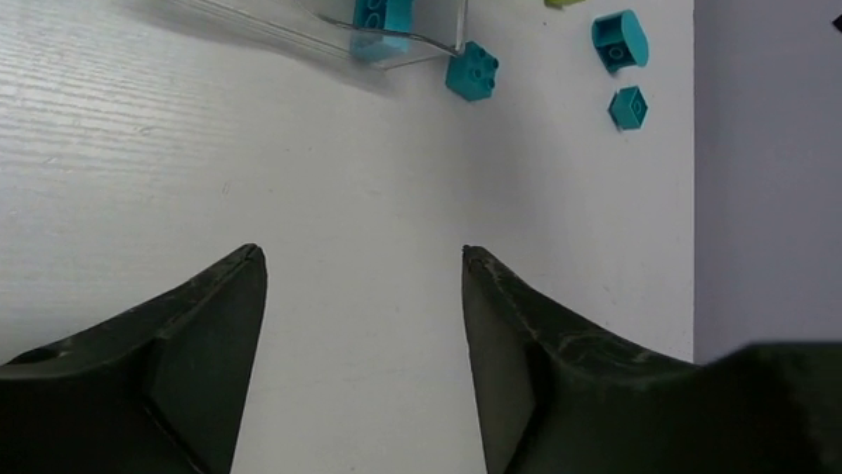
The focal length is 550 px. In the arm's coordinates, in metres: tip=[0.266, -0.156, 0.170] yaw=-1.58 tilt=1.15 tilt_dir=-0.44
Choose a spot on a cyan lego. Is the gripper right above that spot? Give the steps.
Cyan lego: pixel (471, 71)
Going straight down, the gripper lands at: (147, 251)
Error right in the picture ≈ 0.209 m
Error up in the picture ≈ 0.127 m
Picture right, in the arm's axes = (cos(yaw), sin(yaw)) = (cos(-1.58), sin(-1.58)) = (-0.009, -1.000)
Picture up, in the arm's axes = (-sin(yaw), cos(yaw)) = (1.000, -0.009)
Move = error right * picture right + error up * picture up = 0.209 * (-0.009, -1.000) + 0.127 * (1.000, -0.009) = (0.125, -0.210) m
New position = tip + move = (0.266, -0.156) + (0.125, -0.210) = (0.391, -0.366) m
Length of the move = sqrt(0.125^2 + (-0.210)^2) = 0.244 m
Lined up (within 0.02 m)? 0.244 >= 0.02, so no
